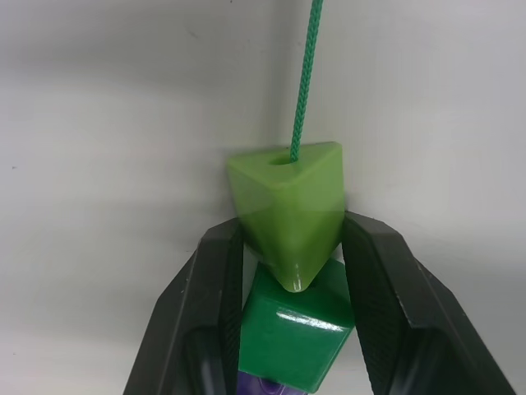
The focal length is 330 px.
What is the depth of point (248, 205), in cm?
8.4
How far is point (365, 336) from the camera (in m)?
0.078
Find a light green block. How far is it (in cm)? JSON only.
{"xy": [288, 206], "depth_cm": 7.3}
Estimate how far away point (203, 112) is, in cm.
9.0
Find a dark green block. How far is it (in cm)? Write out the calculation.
Position in the image: (296, 337)
Opposite edges: (247, 302), (349, 335)
Apparent size = √((349 − 247)² + (335 − 302)²) = 107 px
Actual size ≈ 2.9 cm
Depth = focal length × actual size ÷ apparent size = 330 × 2.9 ÷ 107 = 8.9 cm
